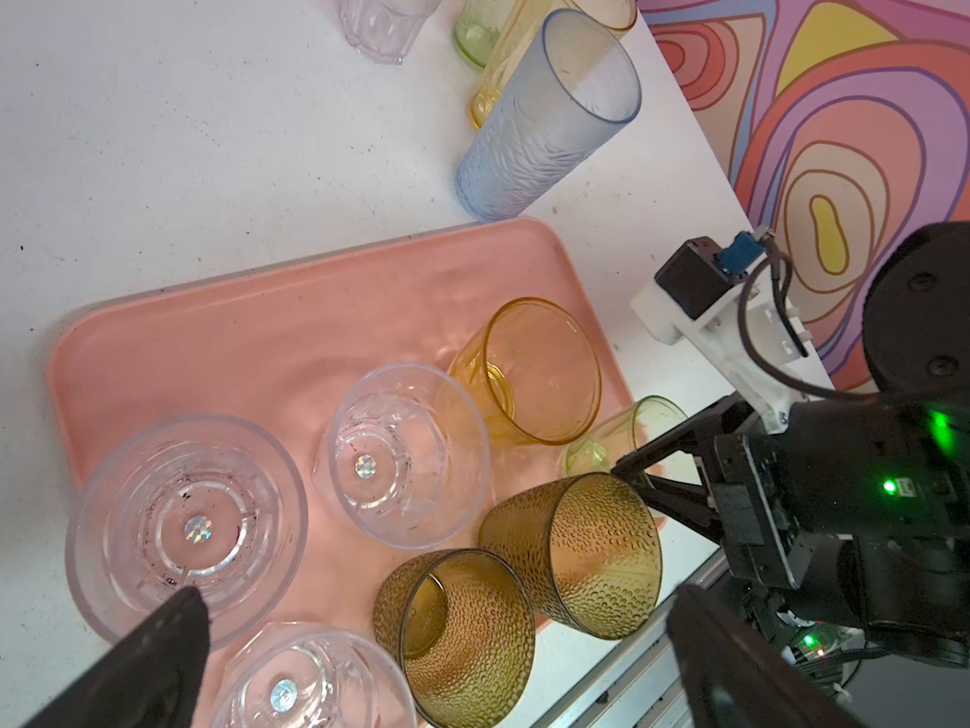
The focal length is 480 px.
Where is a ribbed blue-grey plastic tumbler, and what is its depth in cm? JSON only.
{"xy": [564, 94], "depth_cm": 29.1}
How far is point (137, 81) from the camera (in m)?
0.322
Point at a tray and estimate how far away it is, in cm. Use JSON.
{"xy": [257, 348], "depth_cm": 29.9}
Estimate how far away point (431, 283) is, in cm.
36.9
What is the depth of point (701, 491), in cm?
27.2
